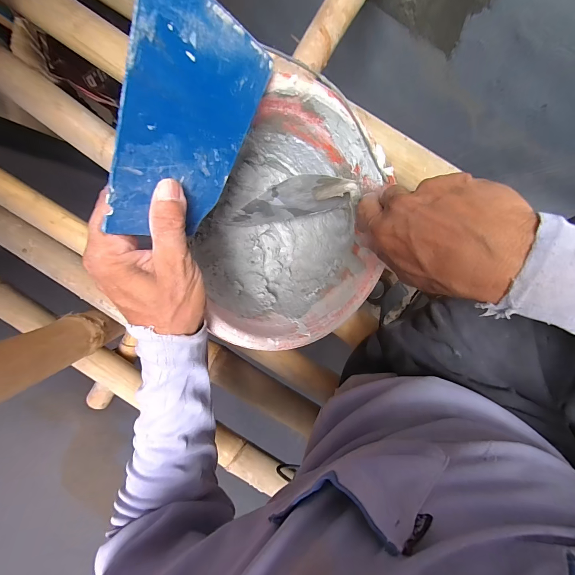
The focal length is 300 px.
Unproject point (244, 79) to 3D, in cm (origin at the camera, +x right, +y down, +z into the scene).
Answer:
(-3.2, -15.1, 21.9)

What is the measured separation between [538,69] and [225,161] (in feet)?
1.816

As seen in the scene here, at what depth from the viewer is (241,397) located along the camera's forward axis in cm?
50.2

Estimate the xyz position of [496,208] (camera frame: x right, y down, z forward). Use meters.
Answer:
(0.128, -0.048, 0.185)

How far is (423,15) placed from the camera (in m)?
0.515

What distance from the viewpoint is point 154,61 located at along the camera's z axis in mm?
165

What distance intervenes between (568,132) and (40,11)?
0.862 metres

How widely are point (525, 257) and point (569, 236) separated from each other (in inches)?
0.87

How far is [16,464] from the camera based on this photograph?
43.8cm

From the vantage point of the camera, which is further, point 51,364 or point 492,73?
point 492,73

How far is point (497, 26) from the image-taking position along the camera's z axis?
17.96 inches

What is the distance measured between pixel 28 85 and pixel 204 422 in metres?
0.535

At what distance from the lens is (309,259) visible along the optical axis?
0.414m

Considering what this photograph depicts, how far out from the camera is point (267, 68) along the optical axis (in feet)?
0.756

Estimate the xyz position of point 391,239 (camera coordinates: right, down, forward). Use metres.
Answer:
(0.076, -0.035, 0.219)

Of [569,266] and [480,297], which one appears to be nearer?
[569,266]

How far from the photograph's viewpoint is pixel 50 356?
1.238 ft

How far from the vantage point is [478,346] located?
13.33 inches

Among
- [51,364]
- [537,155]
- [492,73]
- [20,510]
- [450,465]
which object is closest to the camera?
[450,465]

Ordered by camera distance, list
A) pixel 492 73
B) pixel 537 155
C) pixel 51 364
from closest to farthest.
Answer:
1. pixel 51 364
2. pixel 492 73
3. pixel 537 155

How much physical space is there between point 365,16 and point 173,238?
2.202ft

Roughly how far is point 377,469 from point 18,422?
20.62 inches

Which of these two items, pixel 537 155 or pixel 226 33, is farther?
pixel 537 155
